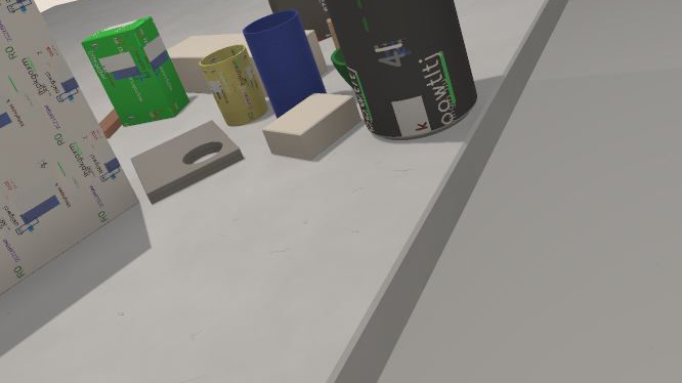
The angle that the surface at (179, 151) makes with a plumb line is 90 degrees.
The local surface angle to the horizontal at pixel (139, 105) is 90 degrees.
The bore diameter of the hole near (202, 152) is 3 centimetres.
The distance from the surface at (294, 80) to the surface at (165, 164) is 11 centimetres.
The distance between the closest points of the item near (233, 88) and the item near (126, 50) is 7 centimetres.
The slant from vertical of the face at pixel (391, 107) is 0 degrees.
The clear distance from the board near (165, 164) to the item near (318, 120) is 2 centimetres.
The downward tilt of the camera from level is 29 degrees.
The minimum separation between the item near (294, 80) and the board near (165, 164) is 4 centimetres.
